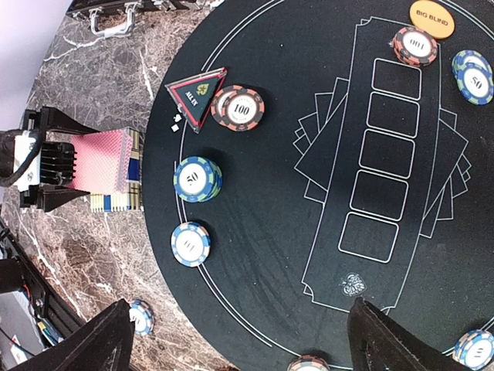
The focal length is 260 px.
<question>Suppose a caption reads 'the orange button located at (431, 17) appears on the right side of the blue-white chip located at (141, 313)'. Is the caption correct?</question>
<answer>yes</answer>
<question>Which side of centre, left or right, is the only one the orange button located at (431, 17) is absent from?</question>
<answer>left</answer>
